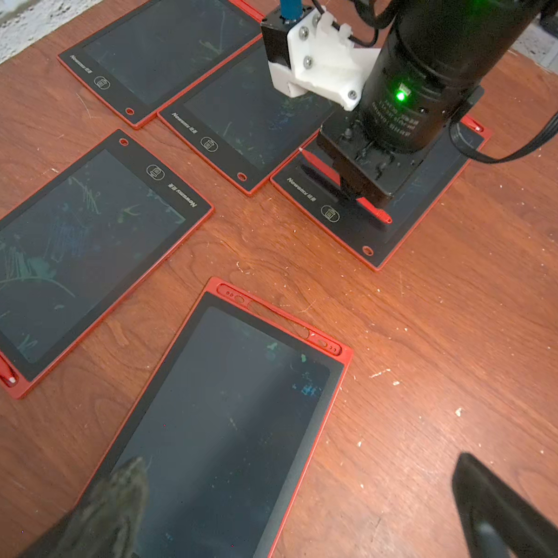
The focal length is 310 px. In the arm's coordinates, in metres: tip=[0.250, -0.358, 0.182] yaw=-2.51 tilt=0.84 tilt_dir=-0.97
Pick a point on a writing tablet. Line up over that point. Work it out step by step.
Writing tablet: at (23, 291)
Where the gripper would land: (297, 434)
Error right in the image ≈ -0.238 m
Error up in the image ≈ 0.108 m
Image right, in the arm's axes = (cos(yaw), sin(yaw)) = (cos(-2.51), sin(-2.51)) = (-0.807, -0.590)
Image up, in the arm's axes = (-sin(yaw), cos(yaw)) = (0.590, -0.807)
Move = error right × image right + error up × image up = -0.238 × (-0.807, -0.590) + 0.108 × (0.590, -0.807) = (0.256, 0.053) m
Target = tip + move = (0.250, -0.358) + (0.256, 0.053) = (0.506, -0.305) m
Distance to move = √(0.256² + 0.053²) = 0.261 m
Lined up before the move (within 0.02 m)? 0.261 ≥ 0.02, so no
